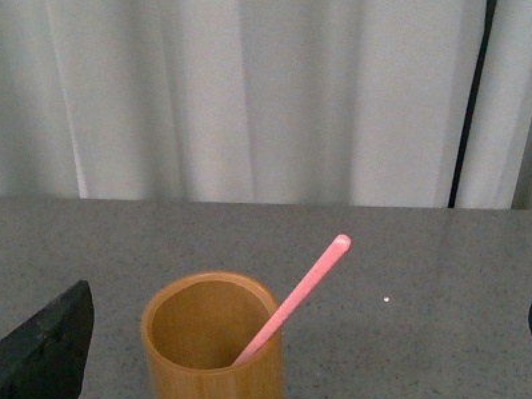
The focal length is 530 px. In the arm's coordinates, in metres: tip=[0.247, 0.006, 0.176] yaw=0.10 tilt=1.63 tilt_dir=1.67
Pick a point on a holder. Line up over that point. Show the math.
Holder: pixel (215, 384)
Spot straight below the gripper: below the image
Error right in the image ≈ -0.034 m
Error up in the image ≈ 0.119 m
Image right, in the arm's axes = (cos(yaw), sin(yaw)) = (cos(0.10), sin(0.10)) = (0.995, 0.100)
Image up, in the arm's axes = (-sin(yaw), cos(yaw)) = (-0.100, 0.995)
Move = error right * image right + error up * image up = -0.034 * (0.995, 0.100) + 0.119 * (-0.100, 0.995) = (-0.046, 0.115) m
Goal = tip + move = (0.247, 0.006) + (-0.046, 0.115) = (0.201, 0.121) m
Length of the move = sqrt((-0.046)^2 + 0.115^2) = 0.124 m
Lined up before moving (within 0.02 m)? 0.124 >= 0.02, so no
